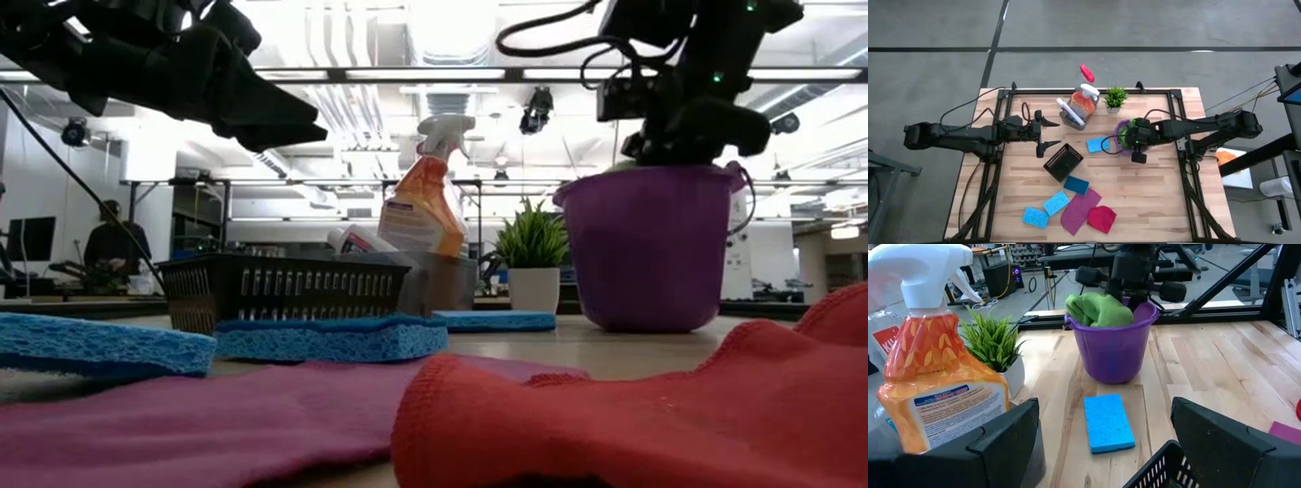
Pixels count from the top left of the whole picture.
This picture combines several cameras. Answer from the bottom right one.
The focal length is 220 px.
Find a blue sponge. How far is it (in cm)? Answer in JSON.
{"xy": [1109, 421], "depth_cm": 33.2}
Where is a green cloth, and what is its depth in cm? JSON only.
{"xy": [1098, 308], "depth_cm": 36.5}
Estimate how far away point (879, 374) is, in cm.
228.9
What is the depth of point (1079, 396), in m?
0.411
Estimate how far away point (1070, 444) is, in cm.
32.3
